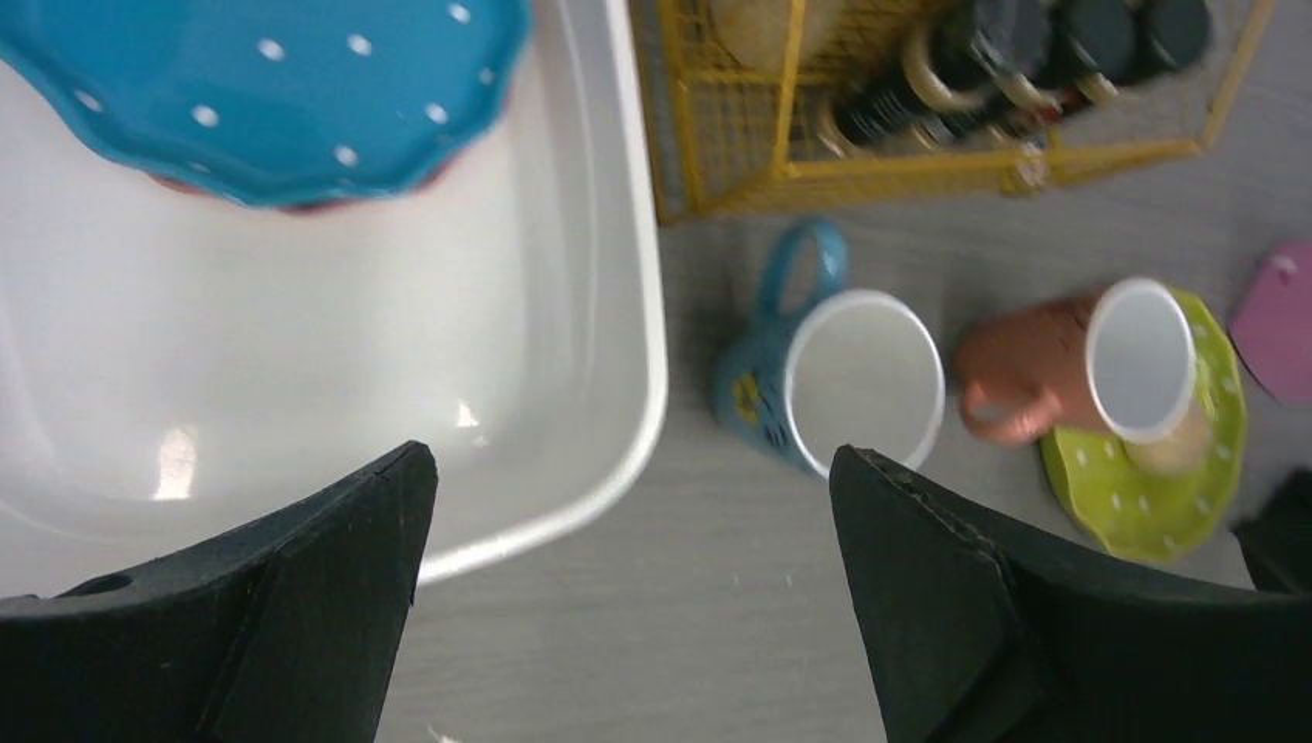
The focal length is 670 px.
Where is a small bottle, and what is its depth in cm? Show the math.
Position in the image: (972, 54)
Edges: (827, 102), (1049, 33)
Apparent size = √((1049 - 827)² + (102 - 33)²) = 232 px
Real size ≈ 9.7 cm
Depth = focal length × real size / apparent size = 670 × 9.7 / 232 = 28.0 cm
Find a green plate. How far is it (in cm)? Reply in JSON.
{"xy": [1150, 514], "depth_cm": 48.2}
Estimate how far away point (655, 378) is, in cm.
27.1
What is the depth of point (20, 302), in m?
0.261
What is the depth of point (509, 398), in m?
0.326
